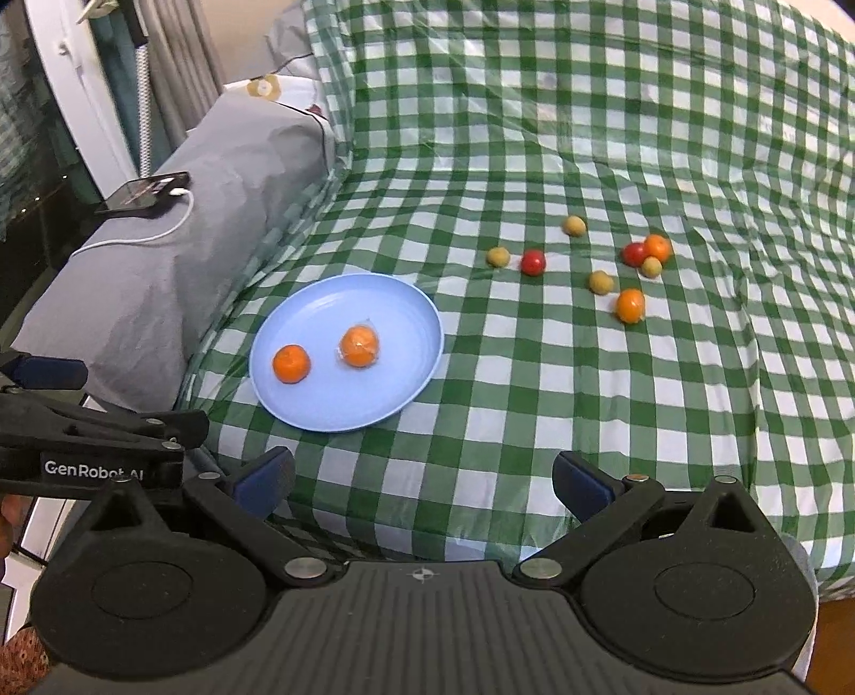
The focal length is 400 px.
Input: If this image were mirrored top-to-bottom, would the small orange @ (292,363) then be to the right or left of the tomato @ (533,264)?
Output: left
Input: In a horizontally flipped copy of this photo, is the tomato @ (533,264) to the left or right of the small orange @ (292,363)?
Output: left
Input: Which of the blue plate @ (340,396) or the small orange @ (292,363) could be photographed in full against the smaller backdrop?
Output: the small orange
